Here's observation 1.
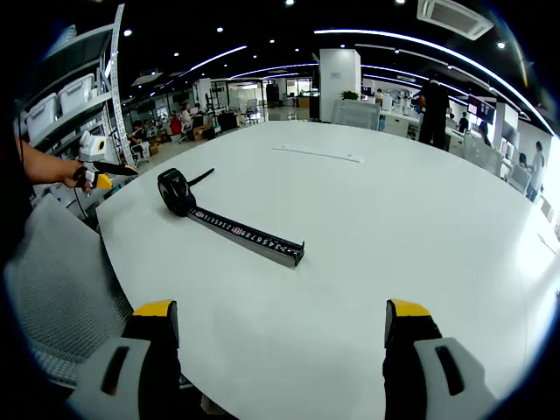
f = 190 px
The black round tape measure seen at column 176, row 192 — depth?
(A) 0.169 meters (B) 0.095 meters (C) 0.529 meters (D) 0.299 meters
D
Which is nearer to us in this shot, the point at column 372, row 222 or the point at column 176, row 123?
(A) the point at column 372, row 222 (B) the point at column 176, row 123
A
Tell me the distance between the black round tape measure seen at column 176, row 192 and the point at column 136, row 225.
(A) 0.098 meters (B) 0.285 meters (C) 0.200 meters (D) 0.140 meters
D
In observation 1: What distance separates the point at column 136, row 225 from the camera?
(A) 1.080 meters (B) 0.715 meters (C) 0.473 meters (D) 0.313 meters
D
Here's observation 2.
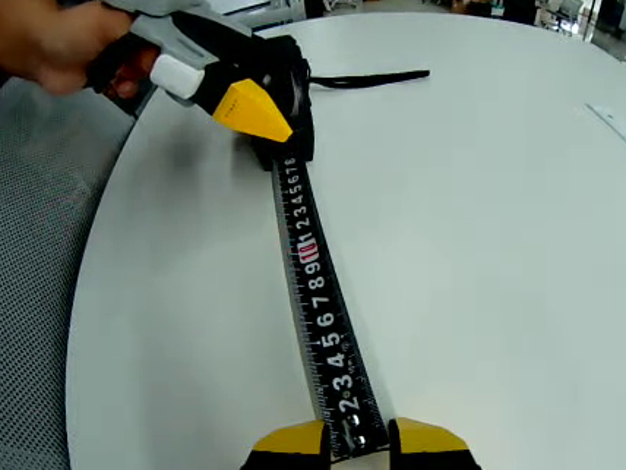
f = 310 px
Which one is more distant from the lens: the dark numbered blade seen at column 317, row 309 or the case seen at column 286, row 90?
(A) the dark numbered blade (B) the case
B
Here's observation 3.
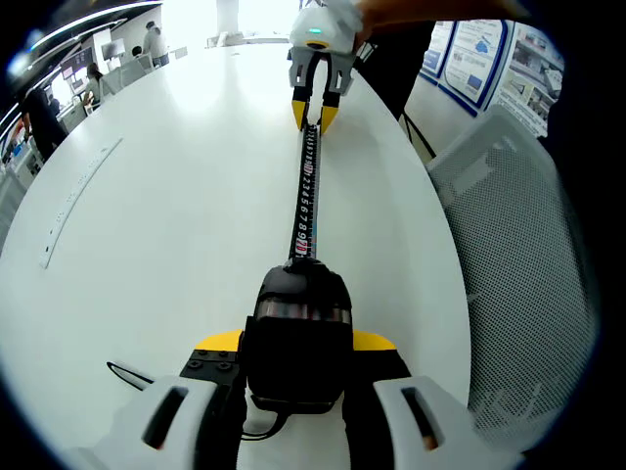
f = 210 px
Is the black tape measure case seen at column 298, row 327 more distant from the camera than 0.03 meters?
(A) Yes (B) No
A
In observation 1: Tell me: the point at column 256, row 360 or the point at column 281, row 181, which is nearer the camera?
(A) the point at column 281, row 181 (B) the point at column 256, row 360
B
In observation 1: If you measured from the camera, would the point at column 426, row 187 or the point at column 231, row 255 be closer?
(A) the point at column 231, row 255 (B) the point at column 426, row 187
A
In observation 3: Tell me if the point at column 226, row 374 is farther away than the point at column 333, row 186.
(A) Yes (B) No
B
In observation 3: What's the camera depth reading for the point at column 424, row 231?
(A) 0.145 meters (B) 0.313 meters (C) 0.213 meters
C
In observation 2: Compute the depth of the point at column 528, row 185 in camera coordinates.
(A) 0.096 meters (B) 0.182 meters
B
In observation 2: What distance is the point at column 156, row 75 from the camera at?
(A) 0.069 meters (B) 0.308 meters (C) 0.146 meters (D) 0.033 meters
C
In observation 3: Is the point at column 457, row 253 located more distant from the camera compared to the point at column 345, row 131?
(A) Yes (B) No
B
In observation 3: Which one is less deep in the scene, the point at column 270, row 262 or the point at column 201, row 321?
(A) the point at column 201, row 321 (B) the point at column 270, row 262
A
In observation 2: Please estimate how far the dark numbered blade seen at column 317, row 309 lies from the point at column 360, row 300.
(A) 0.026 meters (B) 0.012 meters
A
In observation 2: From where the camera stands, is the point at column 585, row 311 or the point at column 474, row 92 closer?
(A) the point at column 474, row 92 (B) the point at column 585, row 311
B
